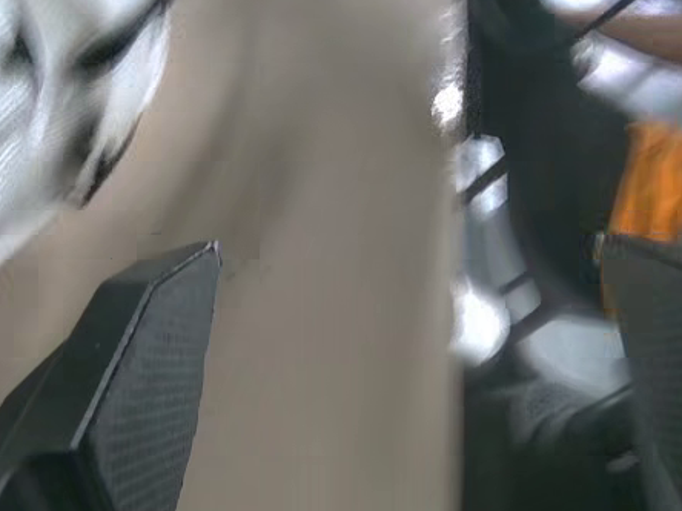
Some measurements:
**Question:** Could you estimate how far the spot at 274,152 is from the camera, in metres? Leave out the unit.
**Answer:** 0.204

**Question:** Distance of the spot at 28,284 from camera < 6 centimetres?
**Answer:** no

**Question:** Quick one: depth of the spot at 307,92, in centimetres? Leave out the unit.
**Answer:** 23.0

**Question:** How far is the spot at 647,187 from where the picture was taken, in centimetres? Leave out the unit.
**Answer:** 91.5

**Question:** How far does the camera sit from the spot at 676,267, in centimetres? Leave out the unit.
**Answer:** 8.0

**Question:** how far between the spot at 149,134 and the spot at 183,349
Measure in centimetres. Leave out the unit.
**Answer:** 11.5

